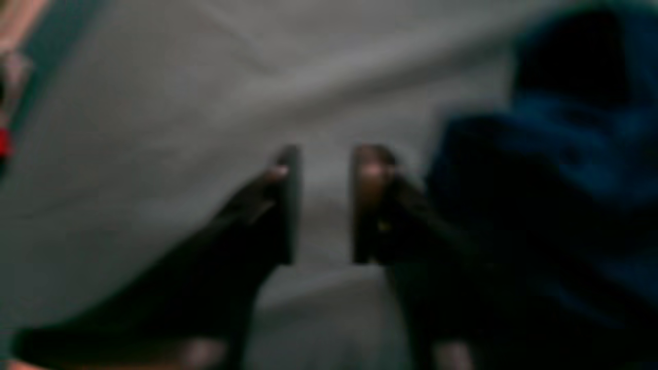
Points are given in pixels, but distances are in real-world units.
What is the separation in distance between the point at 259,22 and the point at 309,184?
0.469 ft

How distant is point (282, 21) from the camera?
22.4cm

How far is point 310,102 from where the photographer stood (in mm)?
209

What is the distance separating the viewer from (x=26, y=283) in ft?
0.75

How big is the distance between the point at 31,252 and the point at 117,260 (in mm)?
89

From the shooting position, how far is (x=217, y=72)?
0.745ft

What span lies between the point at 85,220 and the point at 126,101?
105 millimetres

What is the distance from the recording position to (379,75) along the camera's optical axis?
203mm

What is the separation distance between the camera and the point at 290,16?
0.22m

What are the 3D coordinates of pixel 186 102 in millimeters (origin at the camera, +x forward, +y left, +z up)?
(228, 121, 70)

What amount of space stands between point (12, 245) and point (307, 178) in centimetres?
27.0

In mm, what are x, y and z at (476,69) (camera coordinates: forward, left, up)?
(191, -98, 81)

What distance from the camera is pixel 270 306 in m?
0.19

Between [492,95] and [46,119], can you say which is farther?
[46,119]

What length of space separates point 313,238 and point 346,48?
0.14 metres

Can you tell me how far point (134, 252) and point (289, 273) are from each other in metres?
0.13

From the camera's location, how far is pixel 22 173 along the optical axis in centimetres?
24.7

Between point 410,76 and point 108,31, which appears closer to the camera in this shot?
point 410,76

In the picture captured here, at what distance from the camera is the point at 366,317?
177 mm

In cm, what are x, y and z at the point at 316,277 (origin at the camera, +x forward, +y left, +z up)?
(18.7, 1.2, -6.0)
